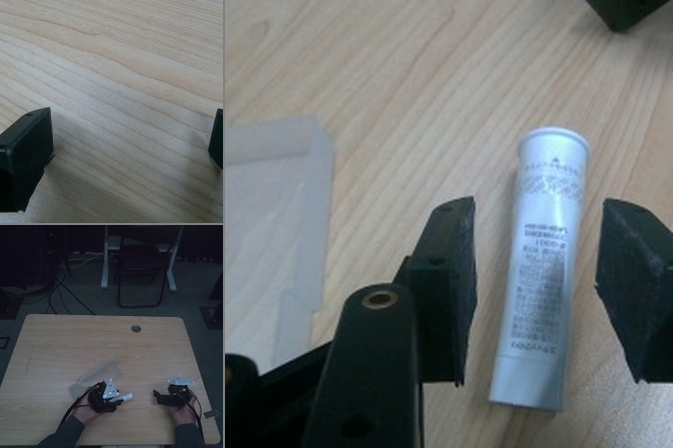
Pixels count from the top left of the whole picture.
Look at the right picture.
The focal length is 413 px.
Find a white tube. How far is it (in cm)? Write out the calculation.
Position in the image: (544, 268)
Endpoints: (525, 405), (558, 128)
Size in the image = sqrt((558 - 525)**2 + (405 - 128)**2) = 279 px
Real size ~ 8.6 cm
Distance = focal length * real size / size in the image = 413 * 8.6 / 279 = 12.7 cm
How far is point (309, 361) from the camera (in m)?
0.067
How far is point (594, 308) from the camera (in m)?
0.135
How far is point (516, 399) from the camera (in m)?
0.105
